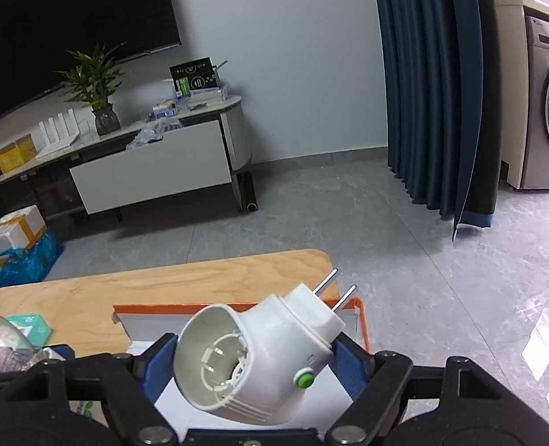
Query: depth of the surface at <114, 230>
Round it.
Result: Approx. 142 cm.
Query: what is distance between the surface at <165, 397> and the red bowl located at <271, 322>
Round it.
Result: Not in the image.
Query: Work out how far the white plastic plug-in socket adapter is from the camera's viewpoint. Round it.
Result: Approx. 10 cm.
